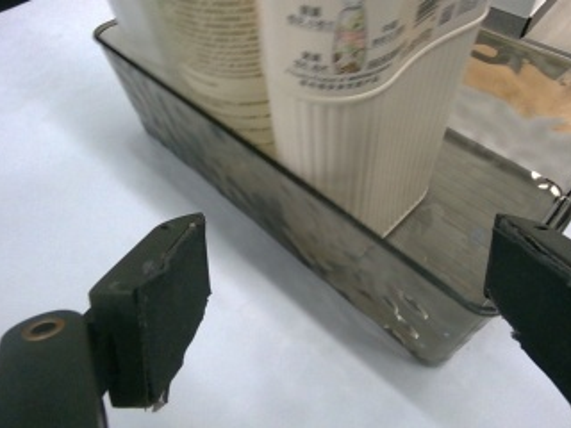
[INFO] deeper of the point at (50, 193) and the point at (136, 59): point at (50, 193)
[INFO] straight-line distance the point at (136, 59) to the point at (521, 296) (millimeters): 229
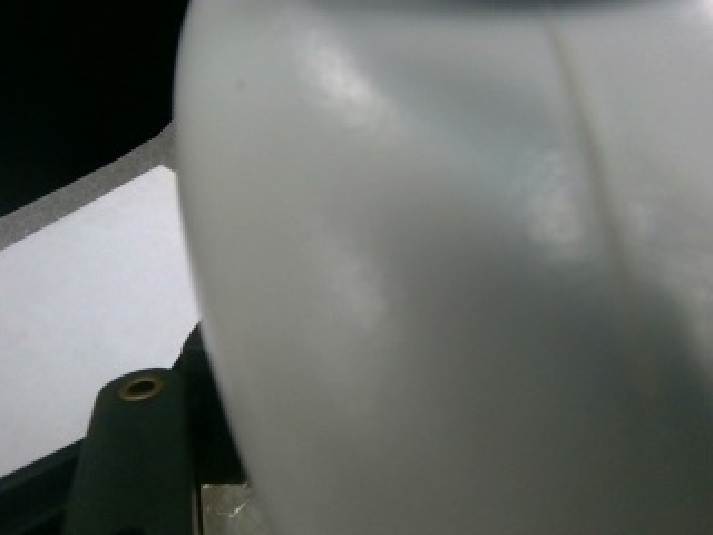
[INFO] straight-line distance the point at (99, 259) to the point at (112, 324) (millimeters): 68
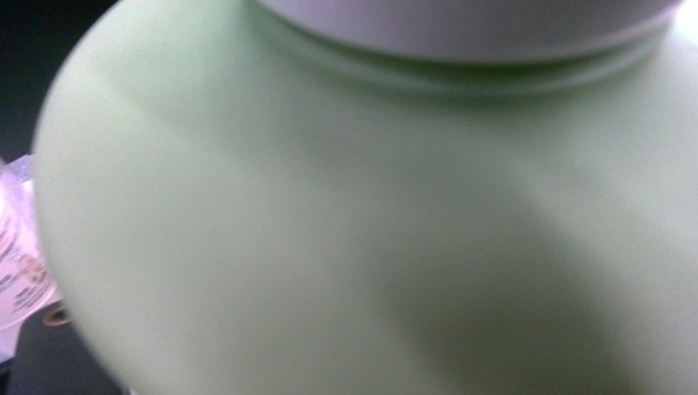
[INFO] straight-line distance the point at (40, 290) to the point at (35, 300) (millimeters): 5
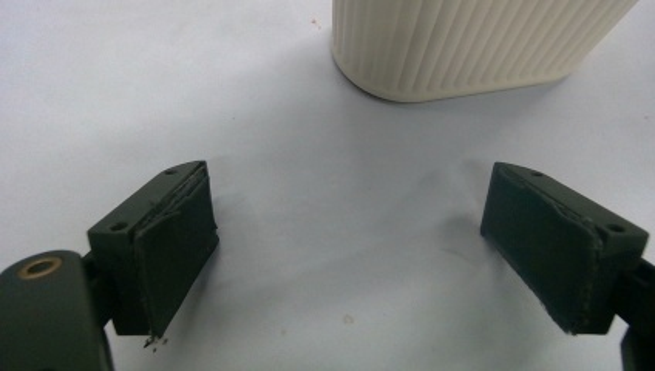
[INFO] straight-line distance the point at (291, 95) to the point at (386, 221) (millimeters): 58
